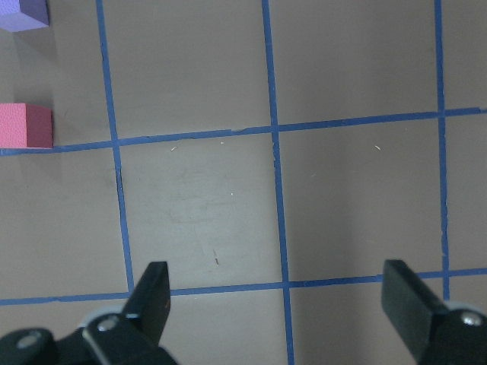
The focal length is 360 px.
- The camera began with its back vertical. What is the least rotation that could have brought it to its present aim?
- 83°
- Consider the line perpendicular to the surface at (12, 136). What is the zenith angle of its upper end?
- 4°
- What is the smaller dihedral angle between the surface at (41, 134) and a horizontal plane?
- 89°
